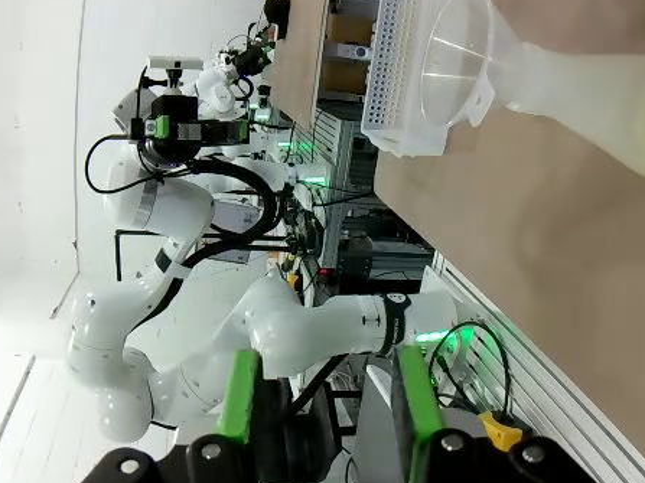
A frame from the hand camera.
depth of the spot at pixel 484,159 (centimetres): 67.4
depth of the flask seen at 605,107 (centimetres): 32.2
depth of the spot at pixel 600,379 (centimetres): 43.9
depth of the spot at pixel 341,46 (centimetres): 180.4
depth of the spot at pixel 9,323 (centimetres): 395.8
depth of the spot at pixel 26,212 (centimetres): 430.7
